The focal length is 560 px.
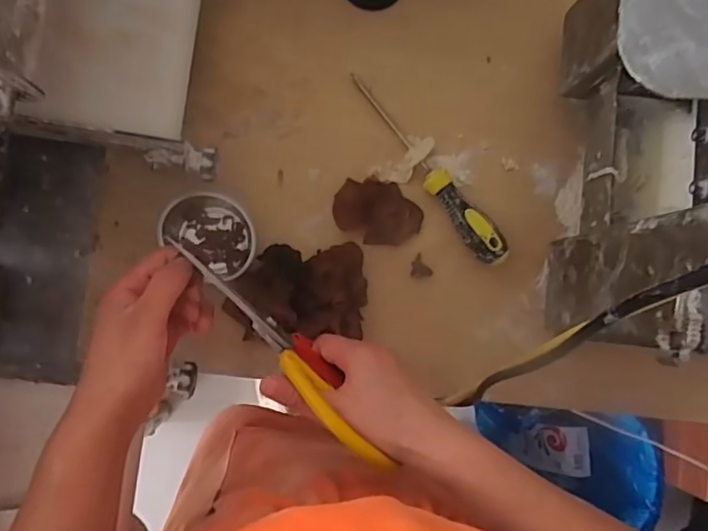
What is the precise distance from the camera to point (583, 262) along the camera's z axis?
0.451m

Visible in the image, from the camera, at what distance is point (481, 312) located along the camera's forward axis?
20.81 inches

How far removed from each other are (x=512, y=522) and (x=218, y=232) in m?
0.343

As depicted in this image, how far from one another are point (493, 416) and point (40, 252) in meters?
0.748

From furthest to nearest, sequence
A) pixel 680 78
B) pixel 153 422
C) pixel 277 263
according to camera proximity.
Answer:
pixel 153 422
pixel 277 263
pixel 680 78

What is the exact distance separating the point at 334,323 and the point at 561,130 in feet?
0.961

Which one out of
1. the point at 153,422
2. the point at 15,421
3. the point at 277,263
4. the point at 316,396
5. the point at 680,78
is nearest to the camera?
the point at 680,78

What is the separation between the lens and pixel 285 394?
13.93 inches

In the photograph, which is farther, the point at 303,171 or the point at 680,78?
the point at 303,171

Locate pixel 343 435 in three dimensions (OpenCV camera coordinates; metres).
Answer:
(-0.006, 0.105, 0.345)

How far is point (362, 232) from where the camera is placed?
526 millimetres

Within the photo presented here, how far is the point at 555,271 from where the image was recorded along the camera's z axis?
1.635 ft

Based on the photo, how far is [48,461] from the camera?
0.317 meters

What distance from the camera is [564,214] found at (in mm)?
545

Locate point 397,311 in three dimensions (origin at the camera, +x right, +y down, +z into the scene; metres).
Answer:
(0.042, 0.044, 0.531)

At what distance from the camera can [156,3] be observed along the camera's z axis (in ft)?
1.501

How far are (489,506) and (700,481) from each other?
2.428 feet

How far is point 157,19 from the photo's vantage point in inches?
17.98

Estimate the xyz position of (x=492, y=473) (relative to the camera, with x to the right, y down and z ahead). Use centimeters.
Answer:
(8.3, 12.5, 33.3)

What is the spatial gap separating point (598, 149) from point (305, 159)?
26.1cm

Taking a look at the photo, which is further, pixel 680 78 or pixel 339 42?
pixel 339 42

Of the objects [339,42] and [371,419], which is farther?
[339,42]

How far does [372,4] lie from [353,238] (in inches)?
8.86
